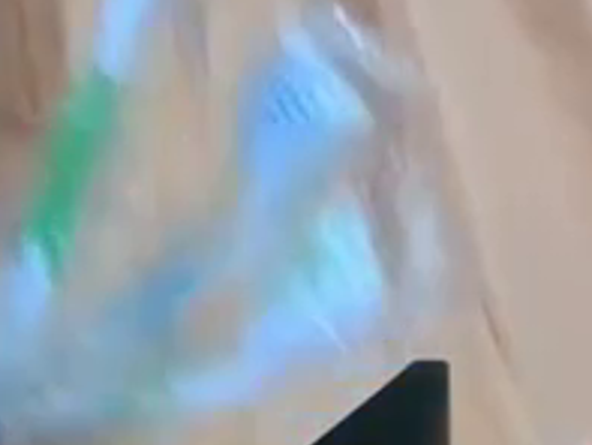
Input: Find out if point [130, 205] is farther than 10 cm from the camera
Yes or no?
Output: yes
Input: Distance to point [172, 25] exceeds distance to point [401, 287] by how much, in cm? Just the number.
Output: 7
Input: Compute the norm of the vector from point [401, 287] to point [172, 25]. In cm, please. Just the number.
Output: 15
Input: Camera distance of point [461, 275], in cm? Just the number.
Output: 34
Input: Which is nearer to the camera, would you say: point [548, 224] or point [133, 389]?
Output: point [133, 389]
